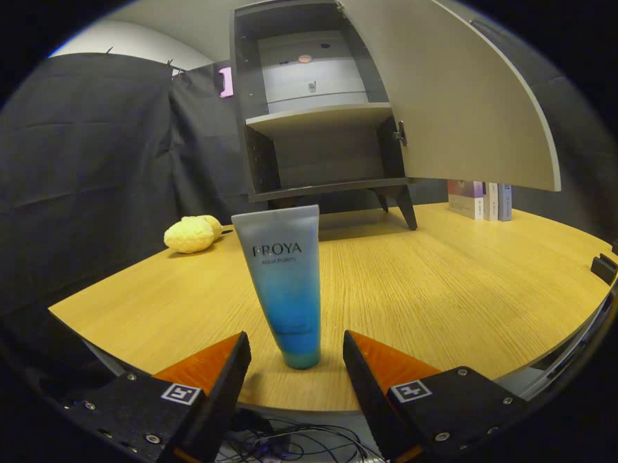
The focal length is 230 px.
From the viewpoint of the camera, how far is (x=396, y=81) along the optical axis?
316mm

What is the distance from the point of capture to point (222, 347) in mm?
115

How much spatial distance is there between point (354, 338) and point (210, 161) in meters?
1.063

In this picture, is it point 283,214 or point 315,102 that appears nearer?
point 283,214

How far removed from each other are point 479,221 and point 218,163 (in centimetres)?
104.2

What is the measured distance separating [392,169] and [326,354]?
0.509 meters

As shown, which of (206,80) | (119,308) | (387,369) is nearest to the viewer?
(387,369)

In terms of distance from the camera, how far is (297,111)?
0.407 metres

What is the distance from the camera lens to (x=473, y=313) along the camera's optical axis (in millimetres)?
154

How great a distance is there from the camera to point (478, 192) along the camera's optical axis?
0.466 m

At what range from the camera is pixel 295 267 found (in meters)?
0.108

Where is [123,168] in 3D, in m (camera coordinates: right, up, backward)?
(-0.776, 0.322, -0.694)

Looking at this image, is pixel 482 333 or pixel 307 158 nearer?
pixel 482 333

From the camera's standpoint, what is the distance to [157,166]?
865 millimetres

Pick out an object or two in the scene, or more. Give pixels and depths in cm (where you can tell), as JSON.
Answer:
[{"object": "tube", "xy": [285, 280], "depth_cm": 10.9}, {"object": "wooden table", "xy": [439, 287]}, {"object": "cabinet door", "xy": [460, 85]}, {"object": "cables", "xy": [293, 450]}]

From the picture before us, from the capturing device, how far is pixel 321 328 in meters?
0.188

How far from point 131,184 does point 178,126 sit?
0.451m

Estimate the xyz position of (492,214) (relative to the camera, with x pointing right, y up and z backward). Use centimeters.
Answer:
(46.9, 5.5, -44.2)
